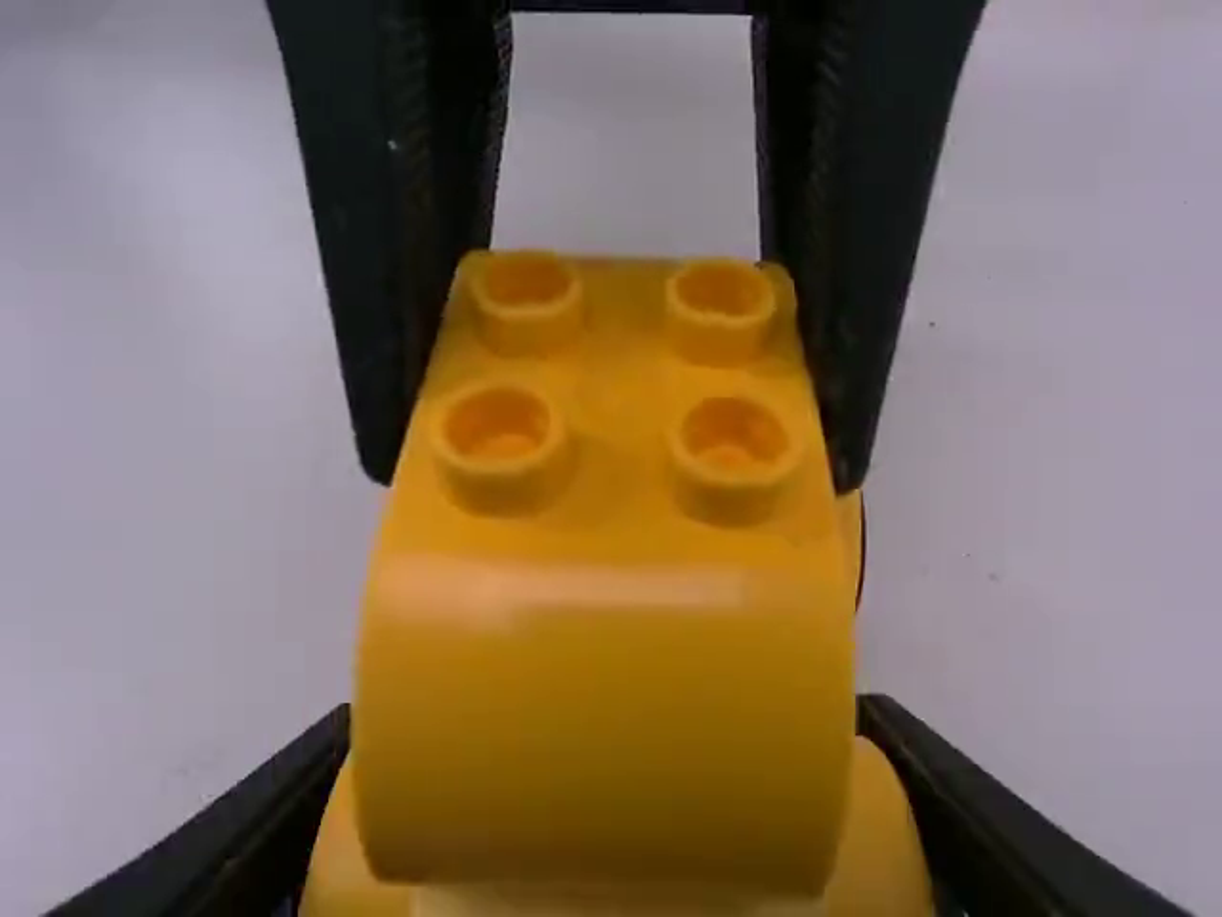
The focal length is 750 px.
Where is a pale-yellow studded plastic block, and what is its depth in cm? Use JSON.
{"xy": [604, 667], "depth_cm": 4.8}
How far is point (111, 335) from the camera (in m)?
0.159
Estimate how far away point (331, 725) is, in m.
0.083
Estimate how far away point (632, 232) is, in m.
0.187
